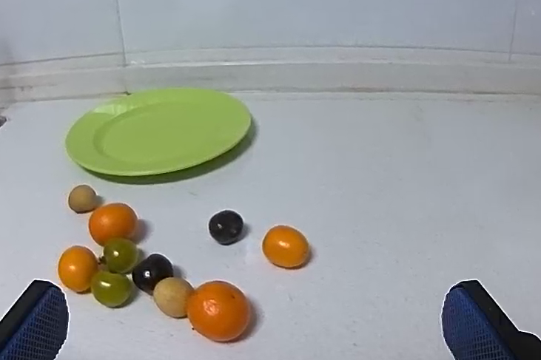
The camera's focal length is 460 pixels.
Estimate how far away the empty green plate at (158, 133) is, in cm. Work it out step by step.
Real span ~ 21.9 cm
Opposite edges: (65, 148), (252, 117)
Span in pixels = sqrt((252 - 65)**2 + (148 - 117)**2) = 190 px
Distance from the camera = focal length * real span / span in pixels = 460 * 21.9 / 190 = 53.0 cm
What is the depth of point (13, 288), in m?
0.32
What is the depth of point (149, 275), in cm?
30.8
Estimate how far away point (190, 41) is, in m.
0.64
